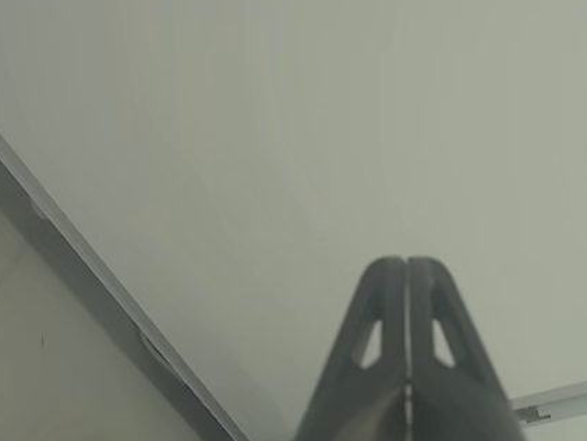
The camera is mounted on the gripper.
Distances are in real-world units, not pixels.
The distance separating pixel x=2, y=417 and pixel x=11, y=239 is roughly 210 mm.
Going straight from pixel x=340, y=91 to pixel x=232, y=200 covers 176 mm.
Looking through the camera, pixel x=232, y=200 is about 753 mm away.
